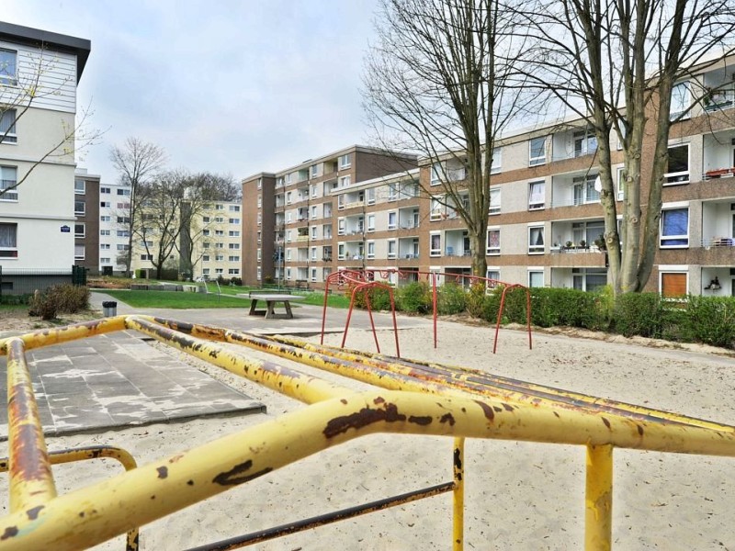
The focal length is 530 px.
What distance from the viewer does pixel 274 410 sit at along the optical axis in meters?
5.90

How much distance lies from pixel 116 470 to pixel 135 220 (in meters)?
62.2

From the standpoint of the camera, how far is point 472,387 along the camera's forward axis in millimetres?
1270

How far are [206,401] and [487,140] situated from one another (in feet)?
47.9

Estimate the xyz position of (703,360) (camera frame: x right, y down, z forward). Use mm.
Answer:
(6339, 1604, 10062)

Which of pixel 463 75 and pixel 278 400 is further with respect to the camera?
pixel 463 75

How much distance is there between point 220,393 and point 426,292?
1418 centimetres

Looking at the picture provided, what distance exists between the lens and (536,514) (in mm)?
3430

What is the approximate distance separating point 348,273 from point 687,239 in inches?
733

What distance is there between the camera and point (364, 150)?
51.9 metres

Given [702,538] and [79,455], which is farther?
[702,538]

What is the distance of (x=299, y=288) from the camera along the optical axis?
57.0 m

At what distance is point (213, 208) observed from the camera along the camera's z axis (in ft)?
200

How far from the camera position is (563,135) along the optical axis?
99.4 ft

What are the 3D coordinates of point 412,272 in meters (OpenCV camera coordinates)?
(1.11, -0.08, 13.30)

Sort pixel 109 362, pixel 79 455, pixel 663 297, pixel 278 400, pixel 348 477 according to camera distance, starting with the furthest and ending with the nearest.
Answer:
1. pixel 663 297
2. pixel 109 362
3. pixel 278 400
4. pixel 348 477
5. pixel 79 455

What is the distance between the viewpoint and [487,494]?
12.2 feet

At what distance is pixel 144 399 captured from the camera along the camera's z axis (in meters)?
5.95

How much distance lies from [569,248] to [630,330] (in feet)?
58.6

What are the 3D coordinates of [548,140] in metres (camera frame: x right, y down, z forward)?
(10.27, -7.71, 30.33)

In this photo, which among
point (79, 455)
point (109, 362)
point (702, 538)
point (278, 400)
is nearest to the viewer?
point (79, 455)

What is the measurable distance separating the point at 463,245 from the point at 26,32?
91.3 feet
